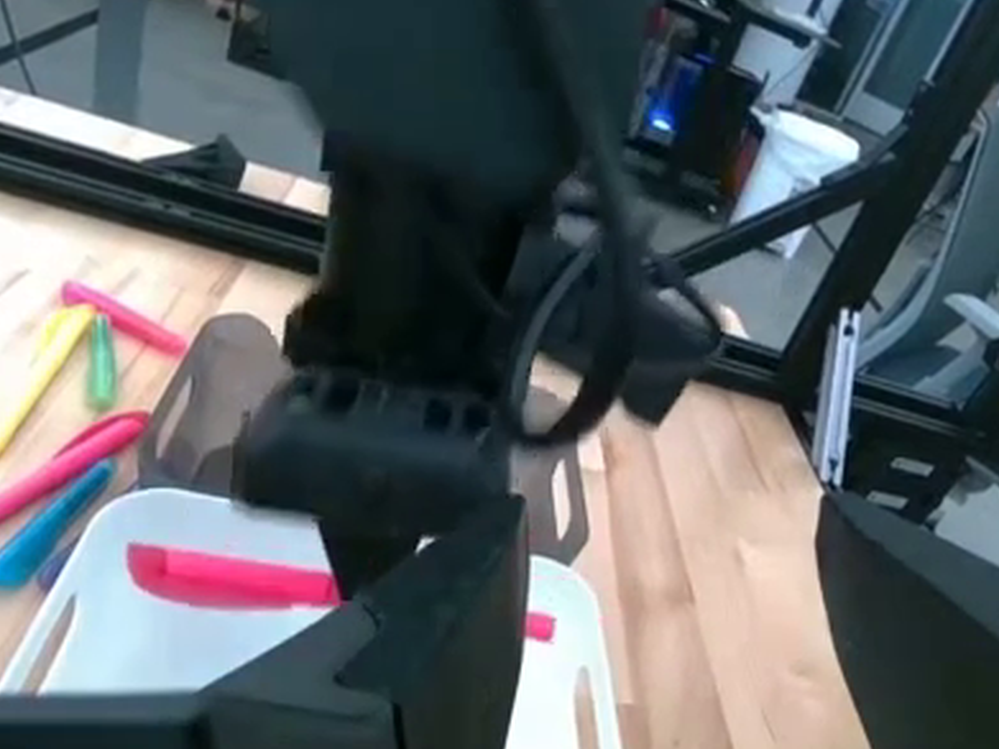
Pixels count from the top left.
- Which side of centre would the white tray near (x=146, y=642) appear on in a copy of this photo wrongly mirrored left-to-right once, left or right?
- Right.
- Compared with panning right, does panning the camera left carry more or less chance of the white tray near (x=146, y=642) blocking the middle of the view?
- More.
